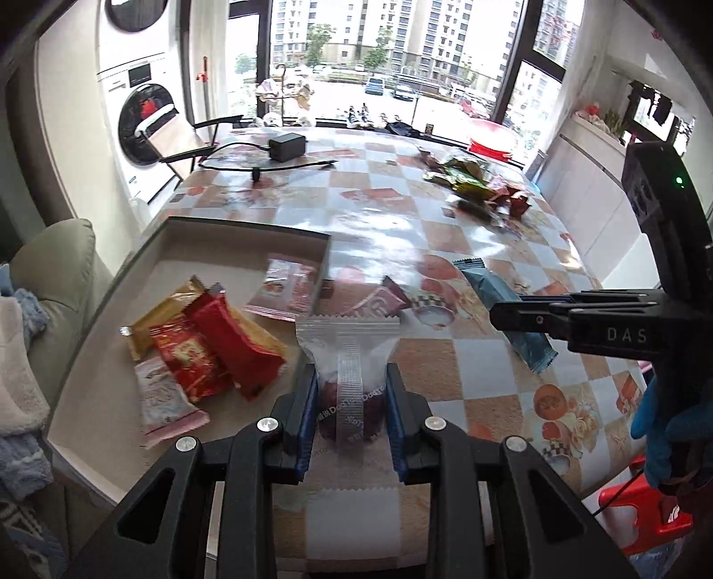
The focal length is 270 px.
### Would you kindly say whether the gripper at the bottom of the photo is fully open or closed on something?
Closed on something.

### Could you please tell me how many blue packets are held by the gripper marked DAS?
There is one blue packet held by that gripper.

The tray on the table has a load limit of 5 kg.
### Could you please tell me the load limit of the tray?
The load limit of the tray is 5 kg.

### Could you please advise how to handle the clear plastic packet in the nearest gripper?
Gently, without crushing it.

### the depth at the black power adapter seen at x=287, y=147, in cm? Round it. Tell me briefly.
Somewhere near 42 centimeters.

